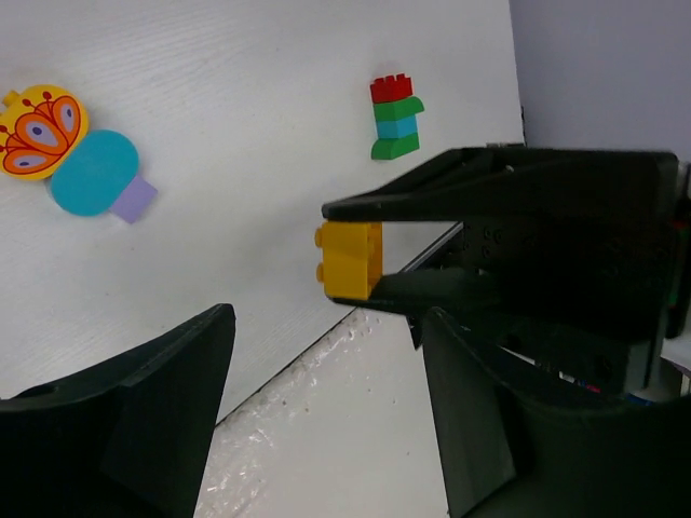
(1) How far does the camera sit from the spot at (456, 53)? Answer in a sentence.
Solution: From where the picture was taken, the spot at (456, 53) is about 52.6 centimetres away.
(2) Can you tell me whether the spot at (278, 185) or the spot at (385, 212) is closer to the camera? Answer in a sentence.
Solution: Of the spot at (278, 185) and the spot at (385, 212), the lower depth value goes to the spot at (385, 212).
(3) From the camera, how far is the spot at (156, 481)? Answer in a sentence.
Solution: The spot at (156, 481) sits 8.7 centimetres from the camera.
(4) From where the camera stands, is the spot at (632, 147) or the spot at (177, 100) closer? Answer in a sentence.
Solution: Of the spot at (177, 100) and the spot at (632, 147), the one nearer the lens is the spot at (177, 100).
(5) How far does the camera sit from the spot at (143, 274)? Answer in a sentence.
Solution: From the viewpoint of this photo, the spot at (143, 274) is 34.0 centimetres away.
